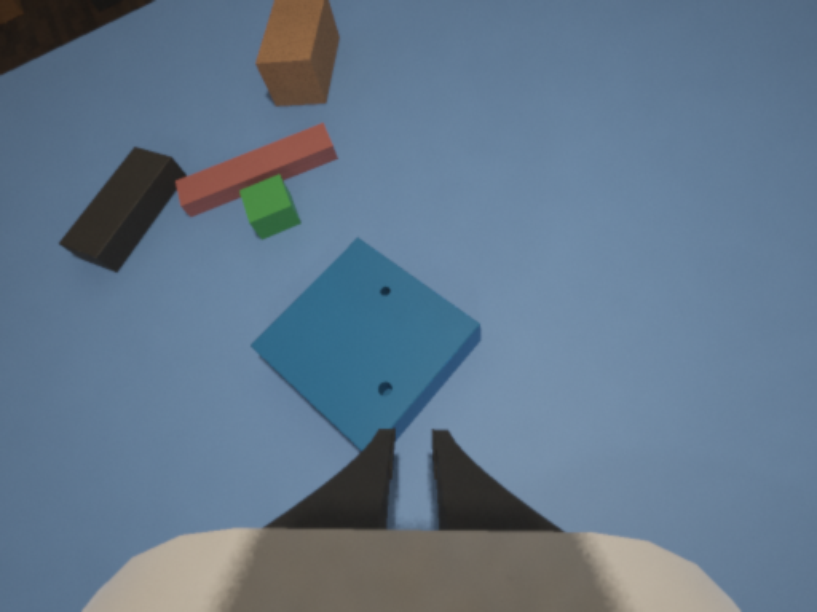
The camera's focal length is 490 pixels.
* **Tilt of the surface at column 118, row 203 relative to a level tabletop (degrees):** 0
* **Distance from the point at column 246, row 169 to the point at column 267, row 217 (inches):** 1.8
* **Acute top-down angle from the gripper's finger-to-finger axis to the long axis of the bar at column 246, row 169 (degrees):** 22
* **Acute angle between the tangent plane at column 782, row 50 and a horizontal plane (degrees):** 0
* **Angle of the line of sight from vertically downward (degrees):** 27
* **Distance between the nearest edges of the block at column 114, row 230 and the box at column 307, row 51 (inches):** 3.0
